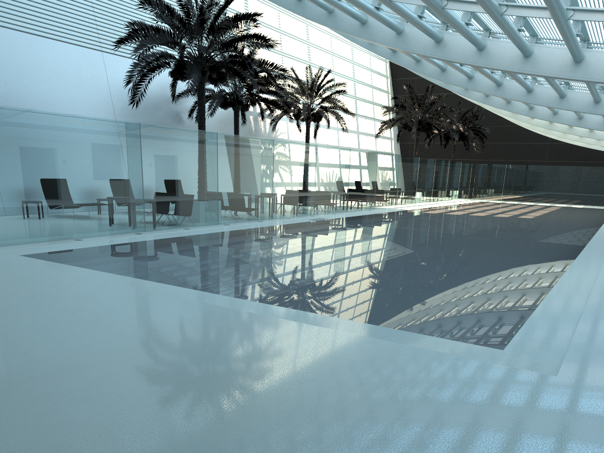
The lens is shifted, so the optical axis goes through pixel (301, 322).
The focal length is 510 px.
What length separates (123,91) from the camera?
785 inches

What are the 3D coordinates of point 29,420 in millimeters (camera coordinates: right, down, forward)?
(-1794, 650, 3389)

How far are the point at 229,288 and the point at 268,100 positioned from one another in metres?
17.0

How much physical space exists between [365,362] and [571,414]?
1686mm

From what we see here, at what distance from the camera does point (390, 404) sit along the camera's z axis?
3810 mm

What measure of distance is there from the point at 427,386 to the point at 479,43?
9.09 m

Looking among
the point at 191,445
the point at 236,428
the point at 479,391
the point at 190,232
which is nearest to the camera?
the point at 191,445

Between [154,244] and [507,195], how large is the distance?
1324 inches

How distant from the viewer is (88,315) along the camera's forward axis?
19.0 feet

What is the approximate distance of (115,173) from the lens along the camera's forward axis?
481 inches

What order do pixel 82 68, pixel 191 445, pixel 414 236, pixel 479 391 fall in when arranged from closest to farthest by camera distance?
pixel 191 445 → pixel 479 391 → pixel 414 236 → pixel 82 68

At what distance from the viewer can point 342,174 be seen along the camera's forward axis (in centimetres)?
2167

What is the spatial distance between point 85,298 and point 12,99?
44.5 feet

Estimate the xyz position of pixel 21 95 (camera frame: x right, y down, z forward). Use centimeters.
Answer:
(-905, -733, 1660)

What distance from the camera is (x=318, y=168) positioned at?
1990 cm

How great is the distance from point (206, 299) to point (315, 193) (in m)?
14.2

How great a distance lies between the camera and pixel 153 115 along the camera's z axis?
21.1 meters

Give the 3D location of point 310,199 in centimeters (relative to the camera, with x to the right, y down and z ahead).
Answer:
(33, -473, 1983)

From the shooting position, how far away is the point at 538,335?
576 centimetres

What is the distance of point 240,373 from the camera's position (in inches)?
169

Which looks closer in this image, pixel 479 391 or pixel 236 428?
pixel 236 428

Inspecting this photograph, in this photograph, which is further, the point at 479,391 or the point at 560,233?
the point at 560,233

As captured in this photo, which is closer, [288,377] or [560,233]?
[288,377]
